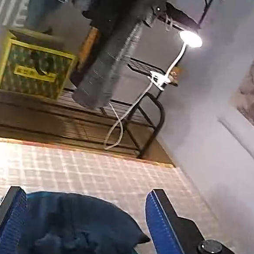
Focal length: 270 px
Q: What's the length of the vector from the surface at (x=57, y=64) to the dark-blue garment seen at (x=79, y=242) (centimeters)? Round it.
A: 90 centimeters.
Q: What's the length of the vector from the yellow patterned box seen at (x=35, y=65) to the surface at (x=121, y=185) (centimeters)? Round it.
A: 68 centimeters.
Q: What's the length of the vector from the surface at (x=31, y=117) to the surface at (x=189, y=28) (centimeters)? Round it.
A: 101 centimeters.
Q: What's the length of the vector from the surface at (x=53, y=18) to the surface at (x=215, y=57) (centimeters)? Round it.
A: 117 centimeters.
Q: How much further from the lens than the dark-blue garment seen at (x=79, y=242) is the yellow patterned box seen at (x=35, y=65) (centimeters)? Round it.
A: 63 centimeters.
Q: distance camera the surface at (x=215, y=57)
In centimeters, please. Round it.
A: 184 centimeters.
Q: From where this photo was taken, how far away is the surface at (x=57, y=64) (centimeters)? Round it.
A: 122 centimeters.
